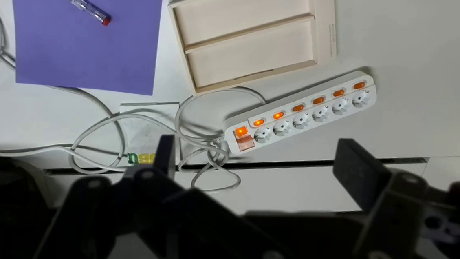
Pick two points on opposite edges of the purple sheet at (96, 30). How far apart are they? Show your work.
Physical span ≈ 25.9 cm
Opposite edges: (15, 30), (158, 30)
Span in pixels = 158 - 15 = 143 px
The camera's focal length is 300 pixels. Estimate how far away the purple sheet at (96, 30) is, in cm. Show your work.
Distance = focal length · physical span / span in pixels = 300 · 25.9 / 143 = 54.3 cm
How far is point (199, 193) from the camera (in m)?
0.10
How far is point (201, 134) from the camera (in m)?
0.67
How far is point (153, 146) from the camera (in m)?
0.67
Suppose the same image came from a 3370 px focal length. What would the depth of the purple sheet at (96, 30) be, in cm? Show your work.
Distance = focal length · physical span / span in pixels = 3370 · 25.9 / 143 = 610.4 cm
